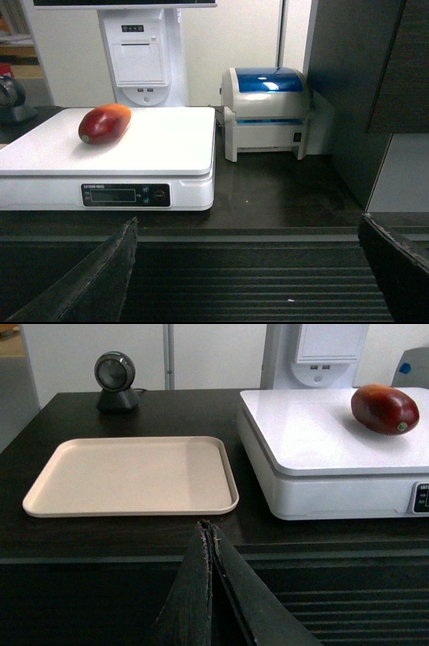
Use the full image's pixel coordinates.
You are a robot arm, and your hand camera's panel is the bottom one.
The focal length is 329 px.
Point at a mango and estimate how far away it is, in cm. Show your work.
Pixel: (384, 408)
Edges: (380, 433), (390, 386)
Span in pixels = √((390 − 380)² + (433 − 386)²) = 48 px
Actual span ≈ 6.5 cm
Distance = focal length × actual span ÷ span in pixels = 329 × 6.5 ÷ 48 = 44.6 cm
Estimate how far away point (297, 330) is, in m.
0.601
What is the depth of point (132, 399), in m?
0.767
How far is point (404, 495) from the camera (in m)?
0.382
